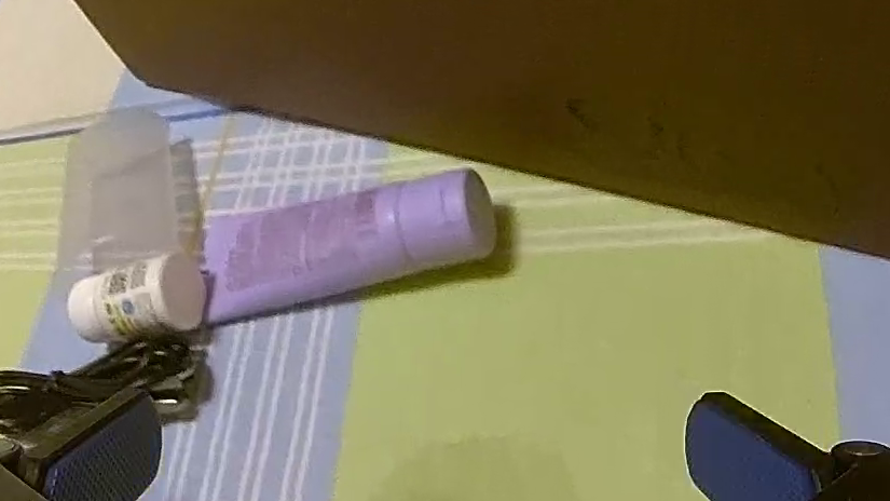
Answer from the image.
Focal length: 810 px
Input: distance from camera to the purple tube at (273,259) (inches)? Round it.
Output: 11 inches
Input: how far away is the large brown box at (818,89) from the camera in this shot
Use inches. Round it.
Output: 7 inches
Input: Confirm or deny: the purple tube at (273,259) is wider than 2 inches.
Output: Nope
